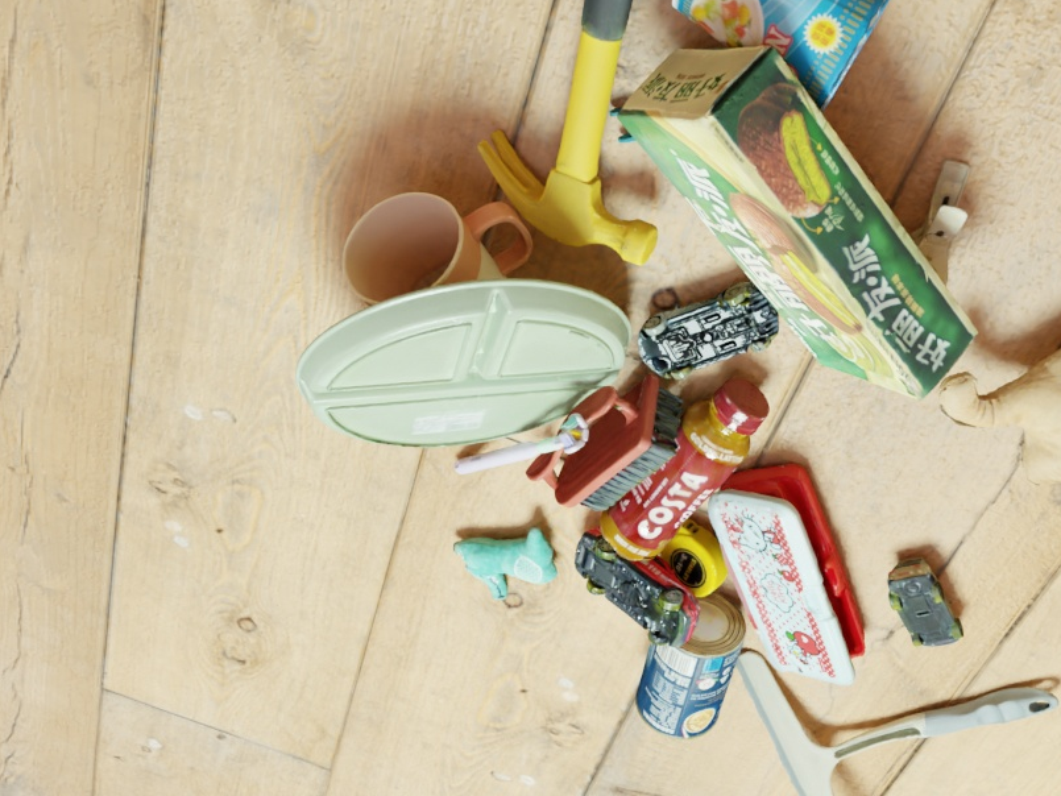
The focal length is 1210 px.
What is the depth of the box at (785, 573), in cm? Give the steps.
Opposite edges: (749, 469), (834, 685)
Physical size across the view ≈ 18.5 cm
Size in pixels = √((834 - 749)² + (685 - 469)²) = 232 px
Distance = focal length × physical size / size in pixels = 1210 × 18.5 / 232 = 96.5 cm
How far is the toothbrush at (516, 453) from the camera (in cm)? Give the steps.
Opposite edges: (459, 475), (586, 424)
Physical size across the view ≈ 10.3 cm
Size in pixels = √((586 - 459)² + (475 - 424)²) = 137 px
Distance = focal length × physical size / size in pixels = 1210 × 10.3 / 137 = 91.0 cm
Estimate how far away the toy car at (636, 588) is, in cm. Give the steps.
Opposite edges: (581, 537), (693, 632)
Physical size across the view ≈ 11.8 cm
Size in pixels = √((693 - 581)² + (632 - 537)²) = 147 px
Distance = focal length × physical size / size in pixels = 1210 × 11.8 / 147 = 97.1 cm
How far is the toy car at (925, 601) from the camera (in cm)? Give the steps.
Opposite edges: (900, 560), (943, 645)
Physical size across the view ≈ 7.6 cm
Size in pixels = √((943 - 900)² + (645 - 560)²) = 95 px
Distance = focal length × physical size / size in pixels = 1210 × 7.6 / 95 = 96.8 cm
